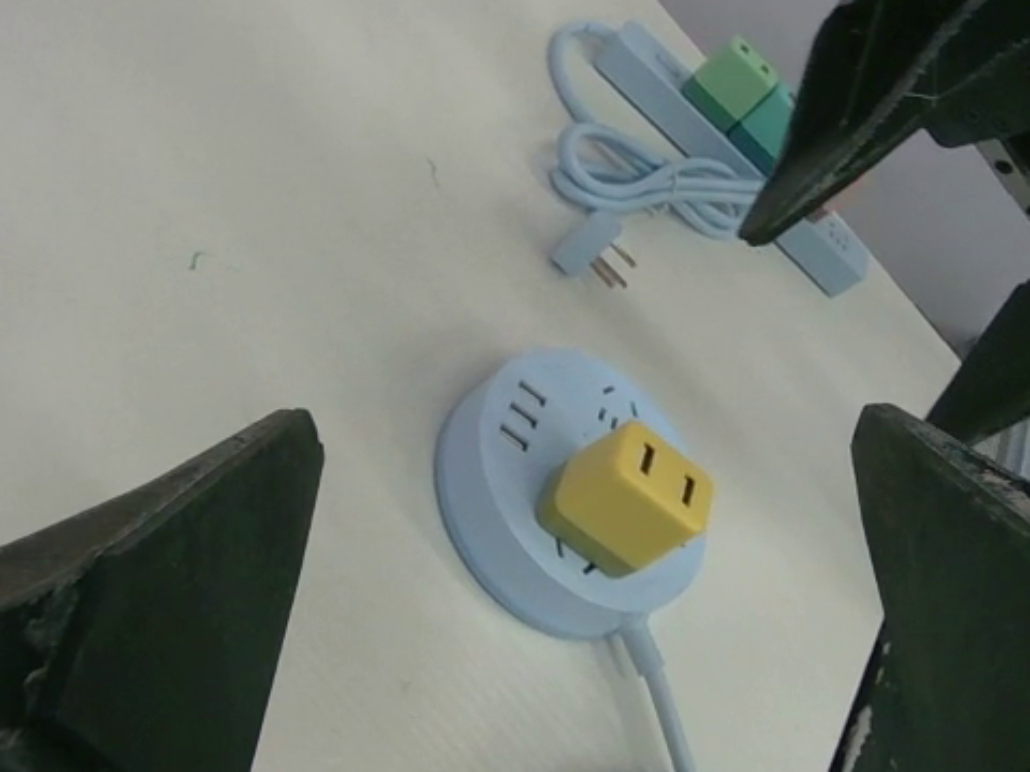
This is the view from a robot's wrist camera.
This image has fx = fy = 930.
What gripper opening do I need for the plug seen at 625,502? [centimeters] My estimate is 4.7 cm.
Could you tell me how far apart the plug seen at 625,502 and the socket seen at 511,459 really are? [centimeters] About 4.9 cm, straight-line.
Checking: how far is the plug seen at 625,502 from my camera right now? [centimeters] It's about 29.5 cm away.
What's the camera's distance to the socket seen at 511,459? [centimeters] The depth is 32.3 cm.
